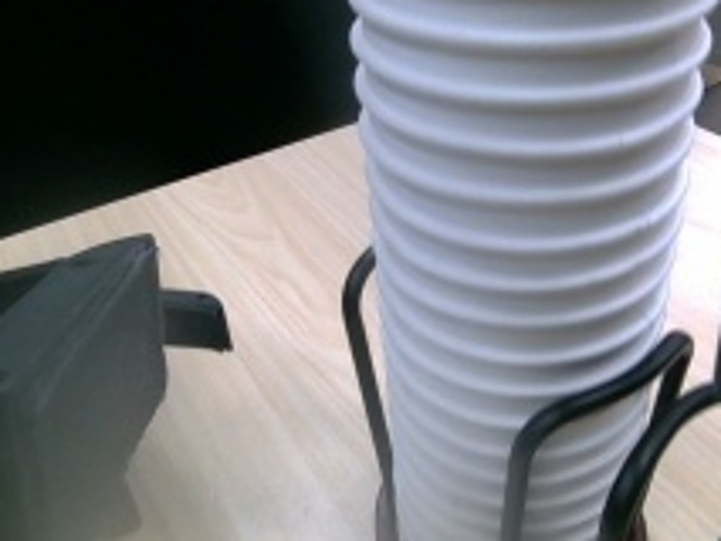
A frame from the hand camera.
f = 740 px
Prompt: Tell me the distance from the viewpoint to the cups seen at (539, 163). [millimeters]
If something is missing from the image, reply "null".
Response: 159 millimetres

Prompt: Determine the distance from the point at (248, 312) to the point at (228, 397). [millimeters]
Response: 66 millimetres

Prompt: Hey, which is nearer the camera, the point at (705, 336) or the point at (106, 180)?
Response: The point at (705, 336)

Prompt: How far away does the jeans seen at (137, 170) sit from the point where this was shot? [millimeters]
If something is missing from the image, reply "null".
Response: null

